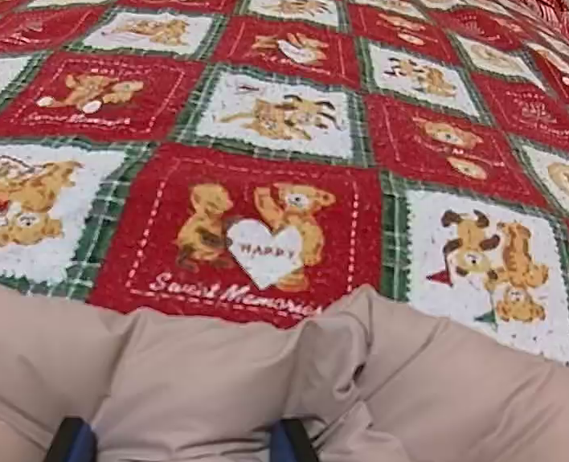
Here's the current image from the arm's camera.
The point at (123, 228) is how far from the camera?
approx. 6.6 inches
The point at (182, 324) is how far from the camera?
approx. 5.1 inches
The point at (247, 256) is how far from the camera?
approx. 6.6 inches
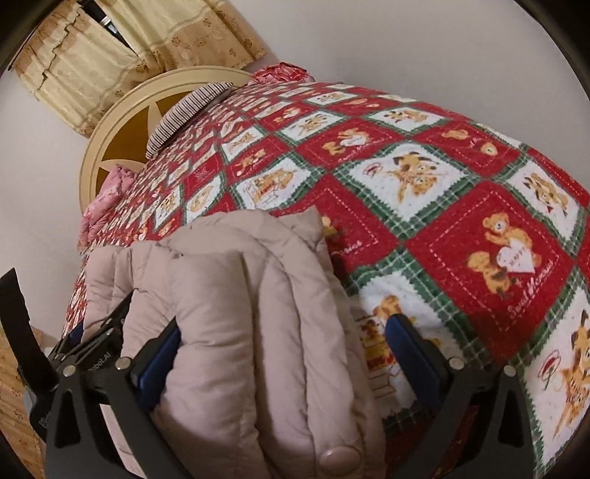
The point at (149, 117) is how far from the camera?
approx. 44.8 inches
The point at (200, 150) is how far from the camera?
approx. 20.8 inches
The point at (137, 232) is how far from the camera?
approx. 17.2 inches
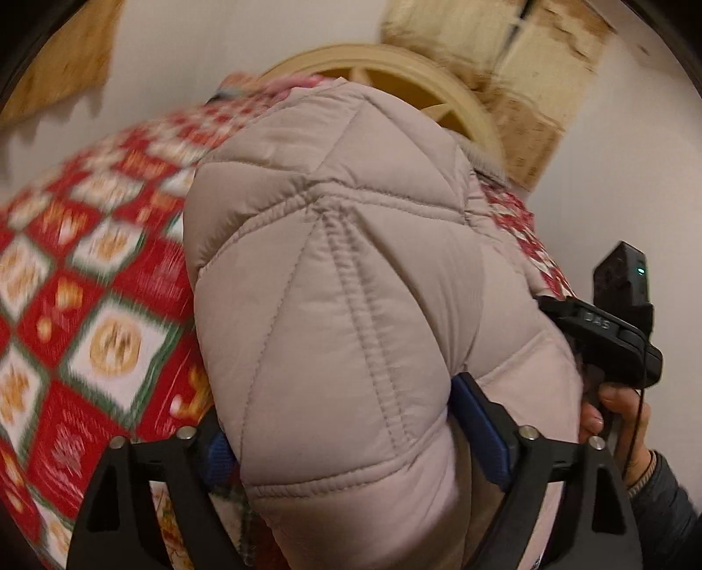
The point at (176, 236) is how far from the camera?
approx. 8.7 inches
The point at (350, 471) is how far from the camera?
approx. 2.6 inches
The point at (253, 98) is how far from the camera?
approx. 36.0 inches
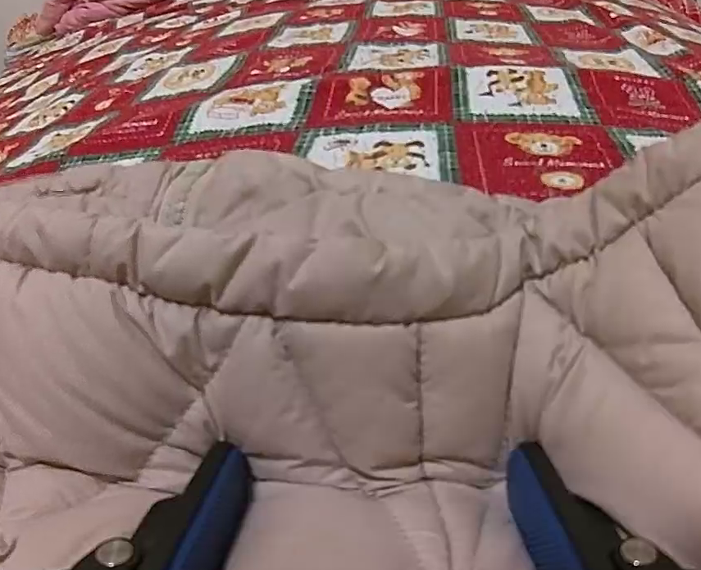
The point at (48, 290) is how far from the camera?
approx. 5.1 inches
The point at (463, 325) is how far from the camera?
approx. 4.7 inches
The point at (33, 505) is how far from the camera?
approx. 4.5 inches
